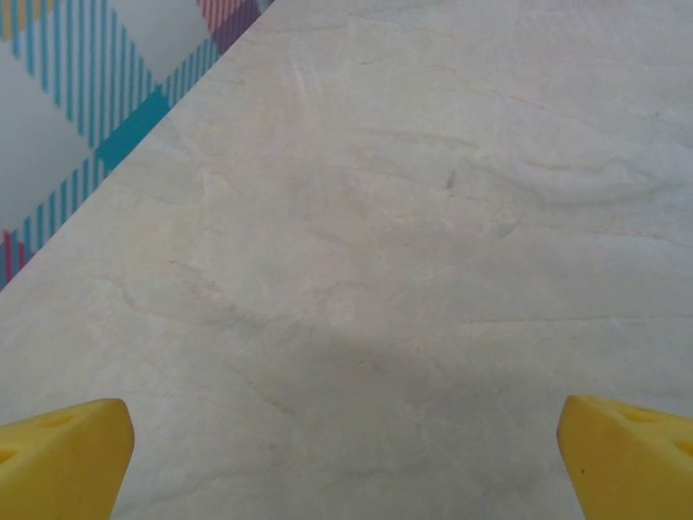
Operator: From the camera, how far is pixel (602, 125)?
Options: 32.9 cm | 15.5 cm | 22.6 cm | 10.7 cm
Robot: 22.6 cm
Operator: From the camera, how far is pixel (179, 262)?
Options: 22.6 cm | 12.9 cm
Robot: 22.6 cm
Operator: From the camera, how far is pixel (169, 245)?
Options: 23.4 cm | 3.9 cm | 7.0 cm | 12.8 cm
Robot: 23.4 cm
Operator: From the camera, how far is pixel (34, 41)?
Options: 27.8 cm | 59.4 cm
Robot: 27.8 cm
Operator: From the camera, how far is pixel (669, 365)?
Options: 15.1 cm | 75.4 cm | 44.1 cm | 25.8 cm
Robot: 15.1 cm
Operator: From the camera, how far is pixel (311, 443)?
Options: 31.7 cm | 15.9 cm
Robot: 15.9 cm
